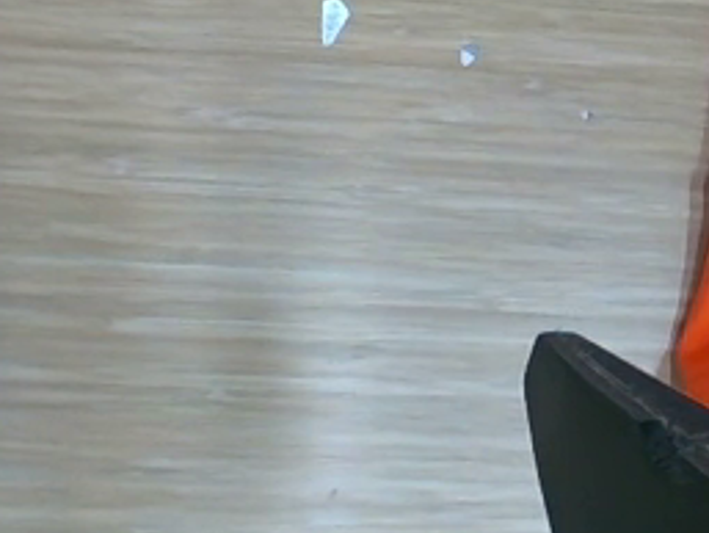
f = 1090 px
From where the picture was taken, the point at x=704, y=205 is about 37.7 centimeters away.
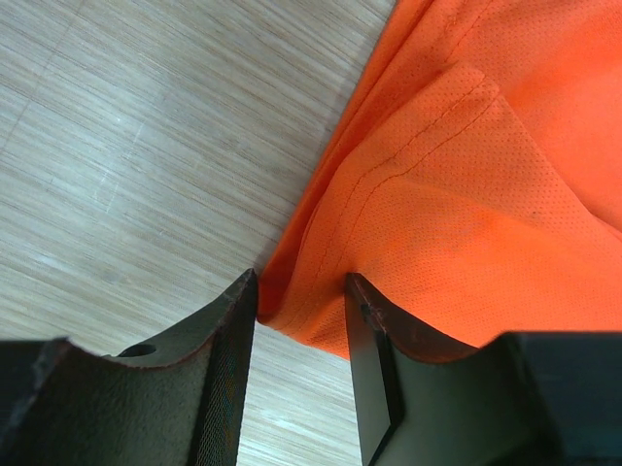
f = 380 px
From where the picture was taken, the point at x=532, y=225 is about 15.3 centimeters away.
